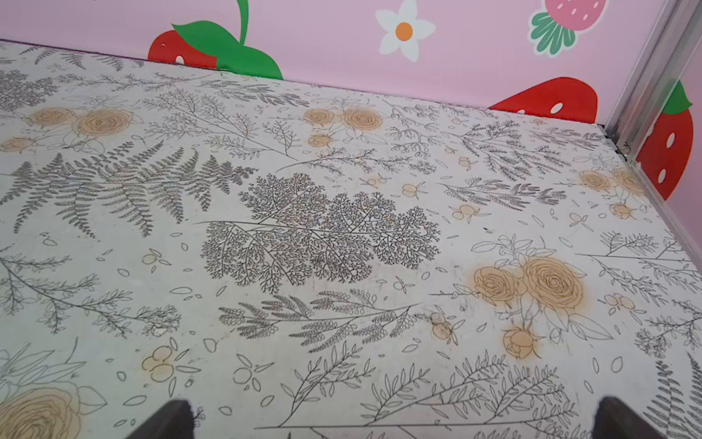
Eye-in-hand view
- measured depth of the spot at pixel (0, 133): 334 mm.
- the spot at pixel (623, 310) to the spot at pixel (342, 294) straight line: 180 mm.
- the spot at pixel (392, 38) vs the spot at pixel (342, 294) nearer camera: The spot at pixel (342, 294).
- camera range to the spot at pixel (623, 310): 251 mm.
- distance the spot at pixel (511, 150) to the spot at pixel (668, 402): 226 mm.
